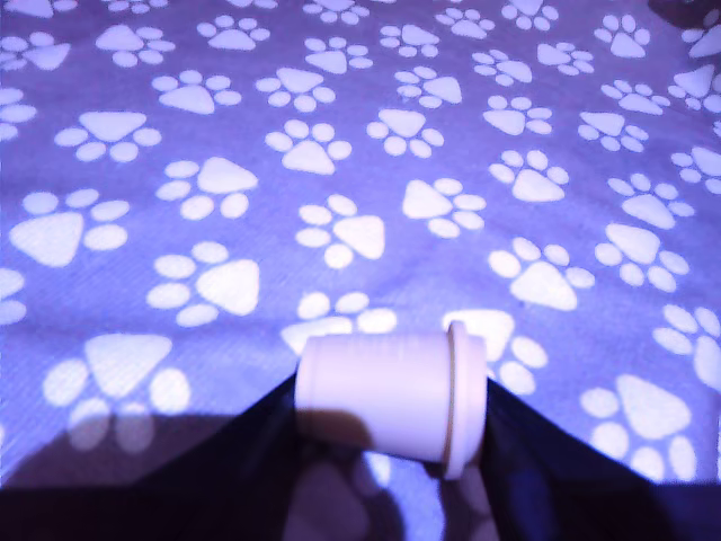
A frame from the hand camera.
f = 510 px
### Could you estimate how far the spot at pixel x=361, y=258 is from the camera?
about 16.6 cm

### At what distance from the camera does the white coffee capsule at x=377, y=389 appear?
about 11.1 cm

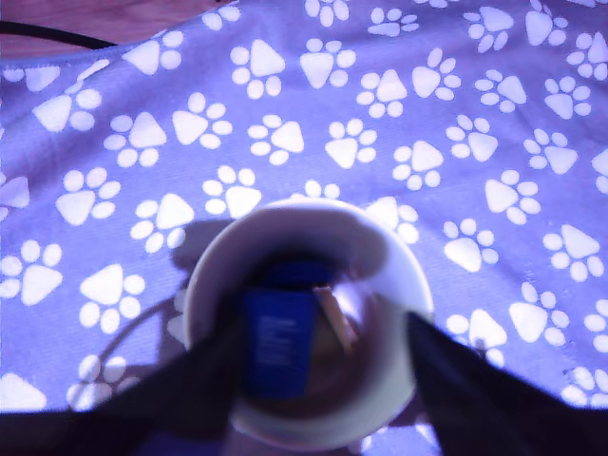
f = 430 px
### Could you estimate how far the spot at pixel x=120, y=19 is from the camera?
about 27.5 cm

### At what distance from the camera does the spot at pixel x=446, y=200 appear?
about 24.3 cm

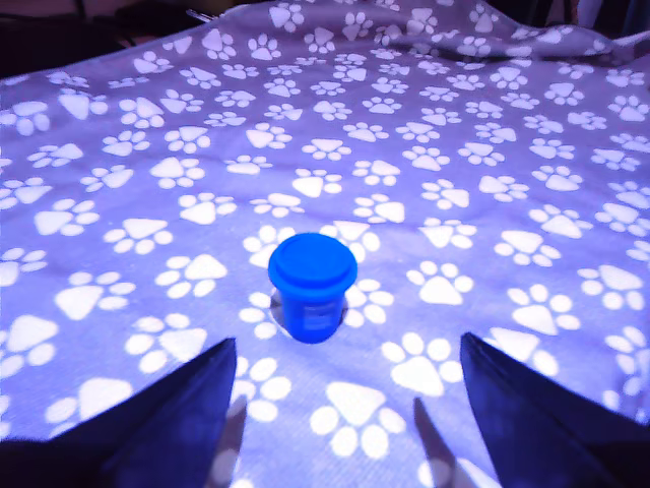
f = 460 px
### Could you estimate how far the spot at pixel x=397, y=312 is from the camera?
about 21.7 cm

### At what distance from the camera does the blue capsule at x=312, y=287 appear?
about 17.6 cm

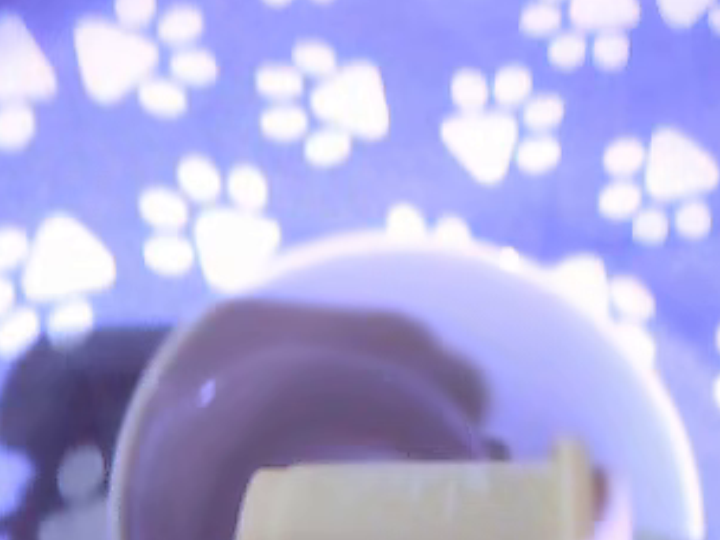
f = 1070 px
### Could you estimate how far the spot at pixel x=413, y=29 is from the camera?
about 27.1 cm

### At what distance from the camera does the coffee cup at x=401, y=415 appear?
about 19.1 cm

